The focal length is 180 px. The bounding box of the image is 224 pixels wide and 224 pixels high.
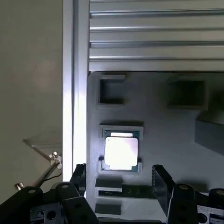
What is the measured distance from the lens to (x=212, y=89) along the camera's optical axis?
0.814ft

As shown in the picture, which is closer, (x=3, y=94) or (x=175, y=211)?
(x=175, y=211)

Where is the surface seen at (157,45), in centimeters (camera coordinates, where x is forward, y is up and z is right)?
(25.1, 8.8, 6.0)

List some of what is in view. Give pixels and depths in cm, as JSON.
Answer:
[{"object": "cpu", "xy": [121, 152], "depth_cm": 23.5}]

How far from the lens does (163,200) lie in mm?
114

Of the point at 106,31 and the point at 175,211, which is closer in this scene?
the point at 175,211

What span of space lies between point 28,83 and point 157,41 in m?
0.997

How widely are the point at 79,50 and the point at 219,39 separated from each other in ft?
0.607

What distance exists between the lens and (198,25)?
0.251m

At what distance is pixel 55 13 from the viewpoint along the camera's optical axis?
1.053 metres

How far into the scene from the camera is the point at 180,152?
9.87 inches

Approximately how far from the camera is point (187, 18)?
0.820 ft

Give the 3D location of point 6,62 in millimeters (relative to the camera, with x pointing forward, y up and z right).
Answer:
(1066, 303, -640)

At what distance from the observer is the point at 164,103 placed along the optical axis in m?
0.247

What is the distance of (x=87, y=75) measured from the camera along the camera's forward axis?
253 mm

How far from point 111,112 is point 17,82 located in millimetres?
1016

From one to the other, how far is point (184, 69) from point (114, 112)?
109 mm
